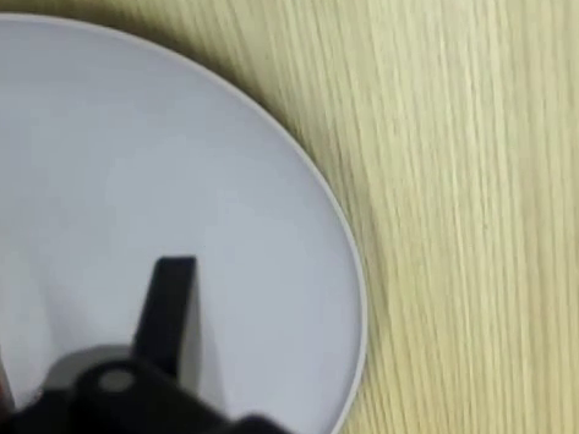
distance camera to the plate seen at column 156, row 160: 33.7 cm
point column 225, row 36 depth from viewpoint: 32.1 cm
estimated 3D distance, the plate seen at column 156, row 160 to point column 225, row 36: 5.5 cm
sensor-to-point column 305, row 273 distance: 36.1 cm
